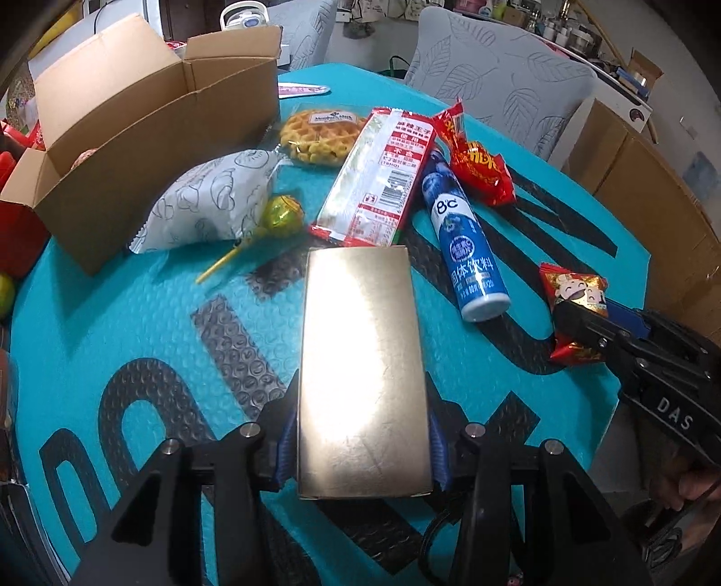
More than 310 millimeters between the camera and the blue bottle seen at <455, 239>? no
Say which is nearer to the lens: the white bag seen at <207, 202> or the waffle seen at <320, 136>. white bag
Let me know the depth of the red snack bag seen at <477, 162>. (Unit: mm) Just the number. 182
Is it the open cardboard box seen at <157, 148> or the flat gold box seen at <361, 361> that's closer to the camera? flat gold box
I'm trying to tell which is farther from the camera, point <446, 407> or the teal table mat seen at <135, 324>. teal table mat seen at <135, 324>
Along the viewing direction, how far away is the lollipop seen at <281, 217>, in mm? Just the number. 162
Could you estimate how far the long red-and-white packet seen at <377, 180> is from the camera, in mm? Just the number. 179
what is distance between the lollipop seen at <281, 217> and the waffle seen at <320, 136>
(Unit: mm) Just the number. 95
